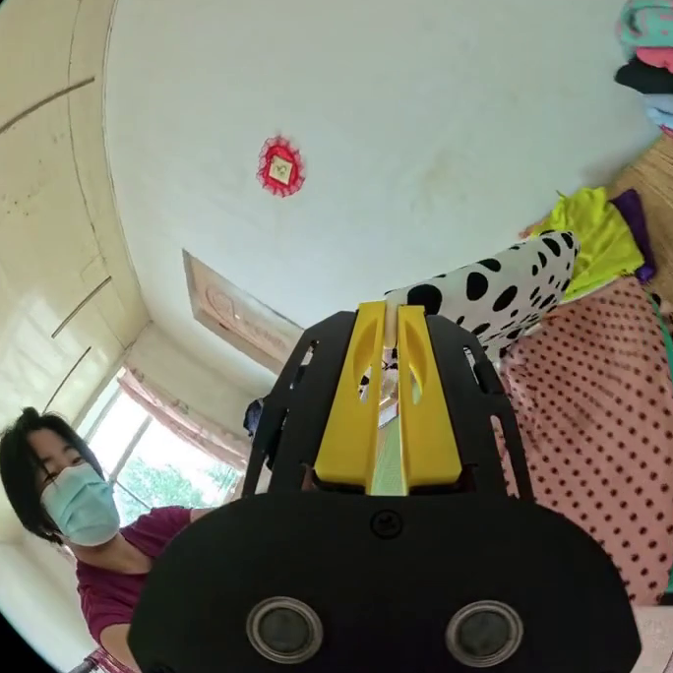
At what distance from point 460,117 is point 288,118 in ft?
2.070

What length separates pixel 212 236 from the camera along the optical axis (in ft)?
5.180

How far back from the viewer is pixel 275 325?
6.812 feet

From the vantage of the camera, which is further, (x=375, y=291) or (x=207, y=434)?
(x=207, y=434)

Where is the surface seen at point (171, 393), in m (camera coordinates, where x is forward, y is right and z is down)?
(3.346, -2.192, 0.759)

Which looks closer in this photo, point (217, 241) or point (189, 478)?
point (217, 241)

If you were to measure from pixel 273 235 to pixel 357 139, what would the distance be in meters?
0.685

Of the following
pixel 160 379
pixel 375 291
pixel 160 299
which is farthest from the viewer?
pixel 160 379

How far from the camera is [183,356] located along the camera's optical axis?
3.569 m

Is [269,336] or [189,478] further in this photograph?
[189,478]

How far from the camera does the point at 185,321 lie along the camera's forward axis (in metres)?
2.830

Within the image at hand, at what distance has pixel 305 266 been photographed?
1405mm

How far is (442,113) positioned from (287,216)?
0.808 m

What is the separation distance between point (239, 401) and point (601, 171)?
395.7cm

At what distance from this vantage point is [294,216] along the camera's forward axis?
3.919 ft

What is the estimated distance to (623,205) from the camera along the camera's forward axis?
15.07 inches

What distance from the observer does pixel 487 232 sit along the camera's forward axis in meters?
0.835

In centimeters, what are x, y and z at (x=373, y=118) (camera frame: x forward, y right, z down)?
(72.5, 9.1, -70.8)

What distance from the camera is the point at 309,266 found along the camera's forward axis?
1393 mm

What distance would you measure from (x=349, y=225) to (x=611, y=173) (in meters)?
0.994

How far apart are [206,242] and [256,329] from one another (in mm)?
874

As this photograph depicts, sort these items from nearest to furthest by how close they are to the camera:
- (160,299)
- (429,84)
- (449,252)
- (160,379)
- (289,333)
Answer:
(429,84) < (449,252) < (289,333) < (160,299) < (160,379)

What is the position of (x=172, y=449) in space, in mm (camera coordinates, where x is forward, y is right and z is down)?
(3208, -2188, 1473)
